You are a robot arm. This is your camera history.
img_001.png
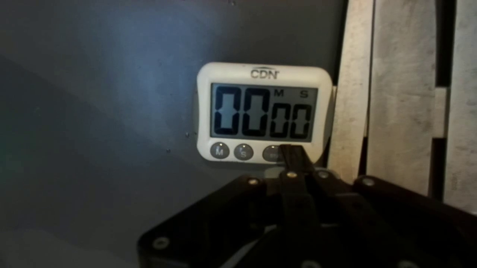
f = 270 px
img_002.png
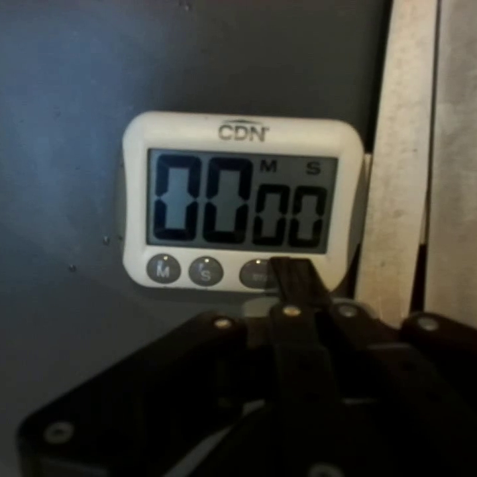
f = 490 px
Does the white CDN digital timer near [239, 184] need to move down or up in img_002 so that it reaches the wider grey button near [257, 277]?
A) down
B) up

A

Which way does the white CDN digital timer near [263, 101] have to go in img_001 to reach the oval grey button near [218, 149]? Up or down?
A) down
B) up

A

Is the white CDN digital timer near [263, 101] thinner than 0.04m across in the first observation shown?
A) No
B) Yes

A

